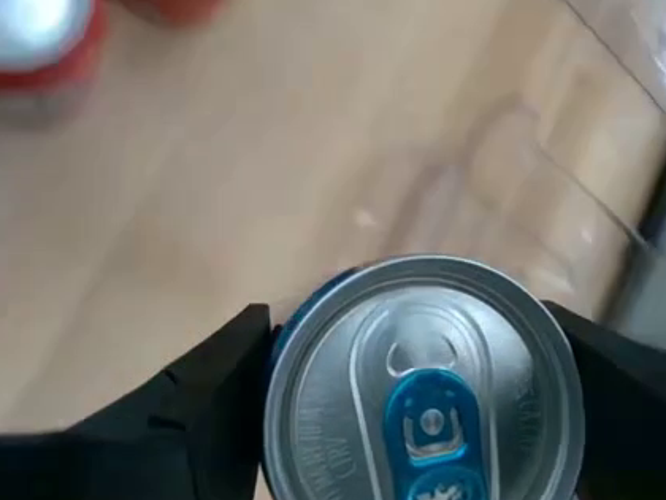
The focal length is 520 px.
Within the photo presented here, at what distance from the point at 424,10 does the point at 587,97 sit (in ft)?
0.580

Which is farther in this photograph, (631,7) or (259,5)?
(631,7)

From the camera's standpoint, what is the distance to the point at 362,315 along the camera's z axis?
7.6cm

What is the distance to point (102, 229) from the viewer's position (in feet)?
0.906

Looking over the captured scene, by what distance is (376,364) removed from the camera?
7.5 cm

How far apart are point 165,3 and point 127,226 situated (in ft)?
0.401

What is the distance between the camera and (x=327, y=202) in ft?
1.087

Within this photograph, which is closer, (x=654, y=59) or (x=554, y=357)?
(x=554, y=357)

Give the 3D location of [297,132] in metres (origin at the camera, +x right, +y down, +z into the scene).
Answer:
(-0.022, -0.073, 0.319)

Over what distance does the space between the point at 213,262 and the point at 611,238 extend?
35.8 cm

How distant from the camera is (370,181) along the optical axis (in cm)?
34.3

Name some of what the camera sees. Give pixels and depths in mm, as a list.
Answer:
- blue-tabbed can (421, 399): 74 mm

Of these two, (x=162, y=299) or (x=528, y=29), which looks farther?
(x=528, y=29)

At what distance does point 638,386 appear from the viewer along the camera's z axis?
7.2 centimetres

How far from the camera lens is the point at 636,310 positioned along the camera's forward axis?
1.494 ft

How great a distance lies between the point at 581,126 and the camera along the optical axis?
427 millimetres

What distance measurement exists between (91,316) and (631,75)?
0.479m

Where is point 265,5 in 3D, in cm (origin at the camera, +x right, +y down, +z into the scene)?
(-4.0, -14.5, 30.6)
